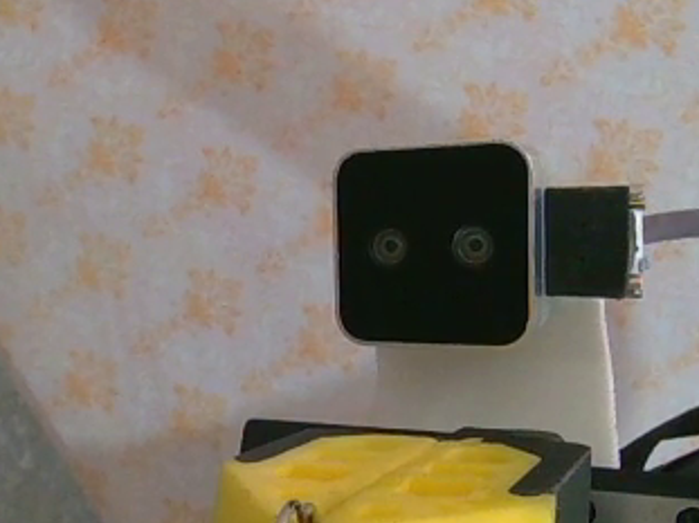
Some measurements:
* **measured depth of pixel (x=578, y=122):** 0.634 metres
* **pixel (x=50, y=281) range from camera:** 0.701 metres
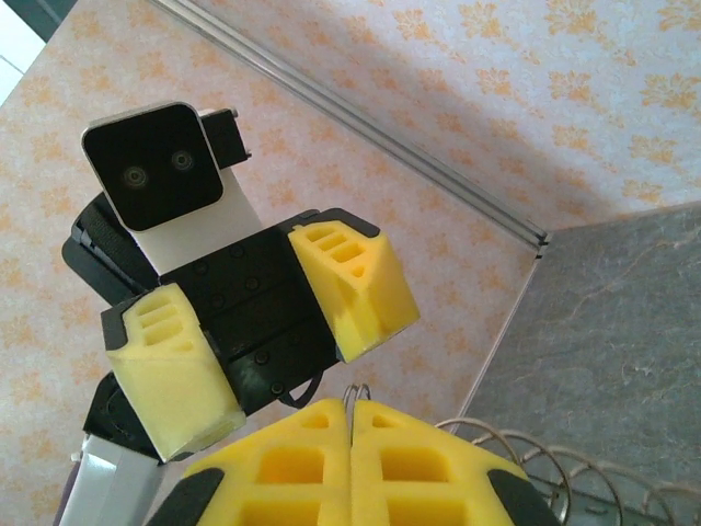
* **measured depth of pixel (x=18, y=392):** 0.686 metres
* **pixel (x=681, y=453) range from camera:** 0.381 metres
